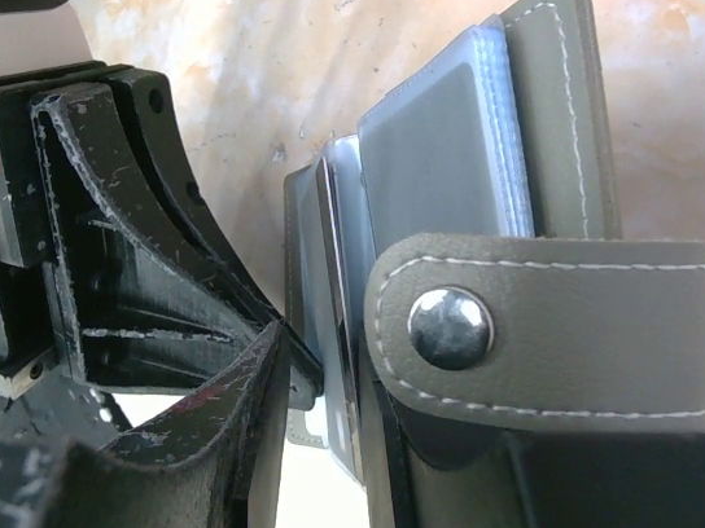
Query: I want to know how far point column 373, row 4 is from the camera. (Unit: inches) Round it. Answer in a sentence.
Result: Seen from the camera, point column 373, row 4 lies at a depth of 8 in.
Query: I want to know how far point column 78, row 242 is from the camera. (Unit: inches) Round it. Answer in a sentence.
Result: Seen from the camera, point column 78, row 242 lies at a depth of 7 in.
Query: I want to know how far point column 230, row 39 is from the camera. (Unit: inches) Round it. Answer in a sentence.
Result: Seen from the camera, point column 230, row 39 lies at a depth of 10 in.
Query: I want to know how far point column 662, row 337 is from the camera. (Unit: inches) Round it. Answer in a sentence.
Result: Seen from the camera, point column 662, row 337 lies at a depth of 3 in.
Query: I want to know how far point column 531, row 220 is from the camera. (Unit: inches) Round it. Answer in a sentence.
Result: Seen from the camera, point column 531, row 220 lies at a depth of 4 in.
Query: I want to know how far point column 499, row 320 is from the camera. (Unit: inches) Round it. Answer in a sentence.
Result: Seen from the camera, point column 499, row 320 lies at a depth of 3 in.
